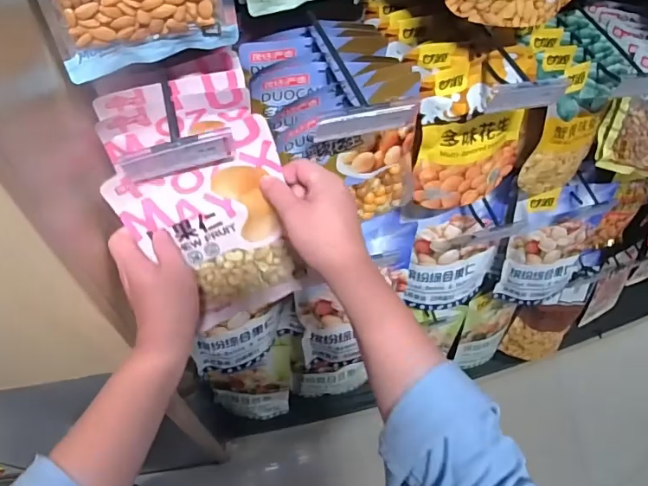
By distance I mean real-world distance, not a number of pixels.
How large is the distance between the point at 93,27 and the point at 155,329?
0.901 ft

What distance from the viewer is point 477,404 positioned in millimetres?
407

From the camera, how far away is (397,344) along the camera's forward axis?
43.9 centimetres

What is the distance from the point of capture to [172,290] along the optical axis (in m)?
0.450

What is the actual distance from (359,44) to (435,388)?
393mm

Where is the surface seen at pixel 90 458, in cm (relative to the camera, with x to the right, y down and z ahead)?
(-16.9, 16.5, 34.7)

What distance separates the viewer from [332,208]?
48.5 cm

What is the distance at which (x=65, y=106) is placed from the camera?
45.2cm

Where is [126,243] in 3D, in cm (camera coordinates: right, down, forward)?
(-19.1, 0.0, 49.0)

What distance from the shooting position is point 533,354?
137.3cm

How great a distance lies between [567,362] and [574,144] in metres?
1.016

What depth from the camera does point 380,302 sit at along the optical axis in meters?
0.450

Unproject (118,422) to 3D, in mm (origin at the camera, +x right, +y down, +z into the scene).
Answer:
(-156, 143, 376)

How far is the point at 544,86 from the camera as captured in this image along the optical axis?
0.507 meters

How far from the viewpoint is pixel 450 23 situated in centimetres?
62.2
